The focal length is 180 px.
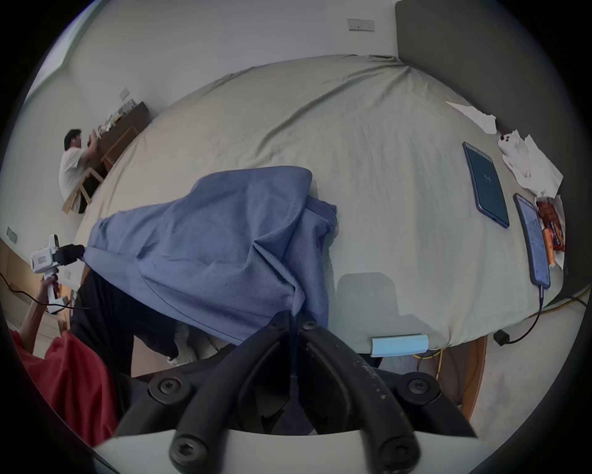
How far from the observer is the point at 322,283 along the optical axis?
123mm

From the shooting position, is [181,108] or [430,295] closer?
[430,295]

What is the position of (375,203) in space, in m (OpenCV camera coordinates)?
(0.087, -0.038, 0.178)

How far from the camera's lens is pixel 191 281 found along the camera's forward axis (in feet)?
0.42

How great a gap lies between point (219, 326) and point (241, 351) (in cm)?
6.9

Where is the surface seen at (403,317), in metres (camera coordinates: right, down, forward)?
(0.093, 0.069, 0.123)

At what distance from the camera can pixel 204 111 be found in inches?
19.05

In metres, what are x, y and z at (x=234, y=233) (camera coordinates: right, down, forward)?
(-0.057, -0.004, 0.154)

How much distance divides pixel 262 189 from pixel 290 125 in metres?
0.19

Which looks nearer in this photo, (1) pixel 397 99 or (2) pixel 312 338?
(2) pixel 312 338

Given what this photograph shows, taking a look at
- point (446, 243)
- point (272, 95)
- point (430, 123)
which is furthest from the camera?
point (272, 95)

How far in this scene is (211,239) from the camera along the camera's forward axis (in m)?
0.15

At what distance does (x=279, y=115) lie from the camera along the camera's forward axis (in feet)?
1.03

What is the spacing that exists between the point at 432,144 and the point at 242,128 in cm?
36.6

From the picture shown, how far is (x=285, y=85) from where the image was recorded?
16.86 inches

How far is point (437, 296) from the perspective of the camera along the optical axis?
0.402 feet

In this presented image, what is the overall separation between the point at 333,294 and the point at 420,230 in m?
0.11

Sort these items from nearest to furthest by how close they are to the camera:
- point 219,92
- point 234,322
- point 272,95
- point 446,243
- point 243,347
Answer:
point 243,347, point 234,322, point 446,243, point 272,95, point 219,92

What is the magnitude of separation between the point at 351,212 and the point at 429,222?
90 mm

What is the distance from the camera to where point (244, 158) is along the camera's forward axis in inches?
10.23

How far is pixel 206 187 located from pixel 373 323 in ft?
0.73

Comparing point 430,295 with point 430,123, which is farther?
point 430,123

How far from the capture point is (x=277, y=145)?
0.26m
